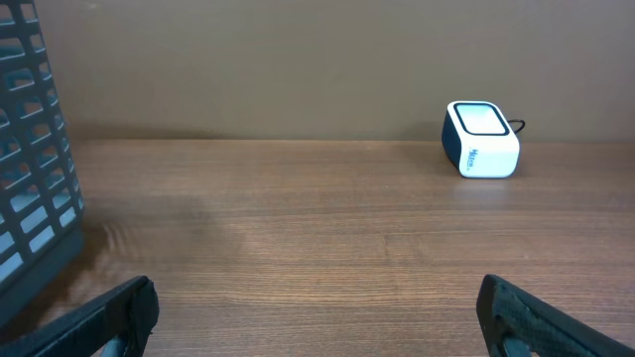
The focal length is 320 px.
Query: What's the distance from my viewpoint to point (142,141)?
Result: 610 mm
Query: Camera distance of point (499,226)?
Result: 396 mm
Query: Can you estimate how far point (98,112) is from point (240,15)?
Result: 332 mm
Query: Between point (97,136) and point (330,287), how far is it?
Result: 579 mm
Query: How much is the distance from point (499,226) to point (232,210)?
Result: 337 mm
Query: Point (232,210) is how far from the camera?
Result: 420 mm
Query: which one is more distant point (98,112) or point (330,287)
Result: point (98,112)
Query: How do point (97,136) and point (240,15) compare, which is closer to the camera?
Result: point (240,15)
